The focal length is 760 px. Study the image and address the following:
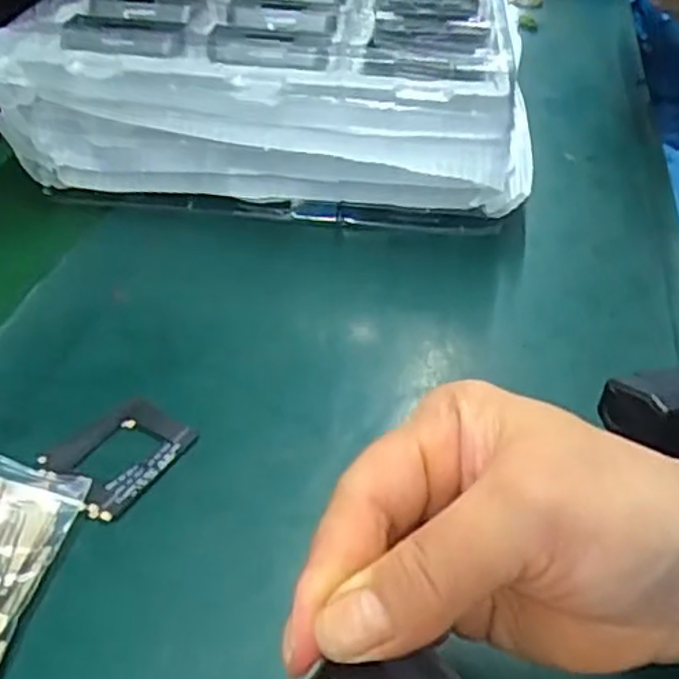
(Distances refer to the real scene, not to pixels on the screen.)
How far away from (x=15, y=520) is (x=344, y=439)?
0.133m

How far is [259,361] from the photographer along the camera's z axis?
15.61 inches

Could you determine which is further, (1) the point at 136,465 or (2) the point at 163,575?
(1) the point at 136,465

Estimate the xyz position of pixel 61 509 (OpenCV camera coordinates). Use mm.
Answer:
(-106, 64, 300)

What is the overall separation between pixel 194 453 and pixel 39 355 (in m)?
0.099

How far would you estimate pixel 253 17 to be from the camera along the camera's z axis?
498mm

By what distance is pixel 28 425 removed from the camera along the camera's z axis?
345 millimetres

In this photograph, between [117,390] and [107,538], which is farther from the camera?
[117,390]

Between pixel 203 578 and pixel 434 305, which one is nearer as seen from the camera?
pixel 203 578

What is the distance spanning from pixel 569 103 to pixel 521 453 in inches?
21.25

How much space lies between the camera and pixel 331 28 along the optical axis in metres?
0.505

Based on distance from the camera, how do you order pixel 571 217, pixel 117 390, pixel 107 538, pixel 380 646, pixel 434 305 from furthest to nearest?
1. pixel 571 217
2. pixel 434 305
3. pixel 117 390
4. pixel 107 538
5. pixel 380 646

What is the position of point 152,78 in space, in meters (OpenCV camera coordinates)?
(-0.108, -0.152, 0.441)

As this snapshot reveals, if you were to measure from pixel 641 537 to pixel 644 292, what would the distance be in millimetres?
277

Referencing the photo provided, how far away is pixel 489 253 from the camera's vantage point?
0.464 metres

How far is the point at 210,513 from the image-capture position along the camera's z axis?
30.9cm

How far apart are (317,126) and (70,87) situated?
0.147m

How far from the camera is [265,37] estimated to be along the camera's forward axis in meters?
0.476

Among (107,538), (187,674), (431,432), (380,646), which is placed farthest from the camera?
(107,538)

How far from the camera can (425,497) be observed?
207 millimetres

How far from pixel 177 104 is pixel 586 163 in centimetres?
29.8

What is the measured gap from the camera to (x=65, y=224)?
485 millimetres

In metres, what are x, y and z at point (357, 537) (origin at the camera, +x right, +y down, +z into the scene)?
(0.005, 0.050, 0.198)
